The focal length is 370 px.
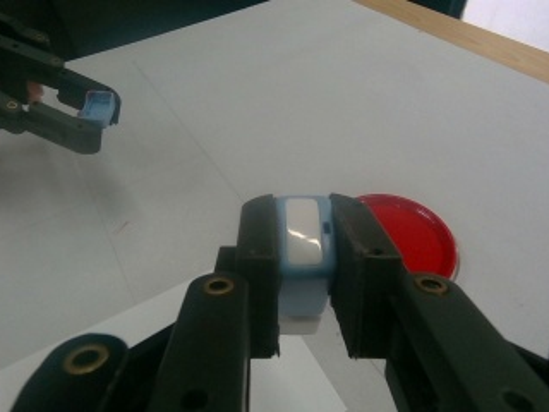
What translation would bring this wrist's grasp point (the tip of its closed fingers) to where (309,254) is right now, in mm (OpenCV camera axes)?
(1, 3, -23)

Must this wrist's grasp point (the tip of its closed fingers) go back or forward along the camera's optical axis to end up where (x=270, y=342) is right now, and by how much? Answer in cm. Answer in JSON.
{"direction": "back", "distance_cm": 3.3}

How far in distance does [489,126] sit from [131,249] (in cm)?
28.9

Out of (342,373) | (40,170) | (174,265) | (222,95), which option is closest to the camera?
(342,373)

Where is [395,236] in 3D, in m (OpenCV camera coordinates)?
(0.071, 0.018, 0.220)

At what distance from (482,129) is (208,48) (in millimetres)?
297

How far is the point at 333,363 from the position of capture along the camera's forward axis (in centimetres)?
18.6

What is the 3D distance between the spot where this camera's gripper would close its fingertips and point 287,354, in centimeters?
10.3

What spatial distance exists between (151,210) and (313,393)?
0.162m

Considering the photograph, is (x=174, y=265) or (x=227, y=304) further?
(x=174, y=265)

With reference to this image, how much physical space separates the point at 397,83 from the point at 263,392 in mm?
296

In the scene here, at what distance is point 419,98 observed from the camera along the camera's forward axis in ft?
1.096

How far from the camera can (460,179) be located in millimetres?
264

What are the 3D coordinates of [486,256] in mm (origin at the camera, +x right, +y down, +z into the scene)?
(125, 30, 221)

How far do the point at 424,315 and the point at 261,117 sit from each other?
0.286 metres

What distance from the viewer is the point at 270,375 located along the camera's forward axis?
184 millimetres

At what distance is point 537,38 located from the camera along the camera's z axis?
1.335 metres

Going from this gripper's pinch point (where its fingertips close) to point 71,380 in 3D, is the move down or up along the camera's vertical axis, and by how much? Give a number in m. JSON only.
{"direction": "down", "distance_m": 0.017}

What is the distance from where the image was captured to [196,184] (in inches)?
10.97

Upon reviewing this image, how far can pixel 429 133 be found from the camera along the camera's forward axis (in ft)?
0.989

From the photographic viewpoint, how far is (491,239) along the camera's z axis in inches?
9.02

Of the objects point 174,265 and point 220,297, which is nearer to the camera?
point 220,297

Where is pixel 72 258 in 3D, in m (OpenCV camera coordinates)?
(-0.132, 0.034, 0.240)

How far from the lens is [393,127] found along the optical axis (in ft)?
1.015

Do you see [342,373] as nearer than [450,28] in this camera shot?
Yes

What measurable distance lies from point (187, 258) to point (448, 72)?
0.990 feet

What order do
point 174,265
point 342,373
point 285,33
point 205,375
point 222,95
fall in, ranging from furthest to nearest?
point 285,33 → point 222,95 → point 174,265 → point 342,373 → point 205,375
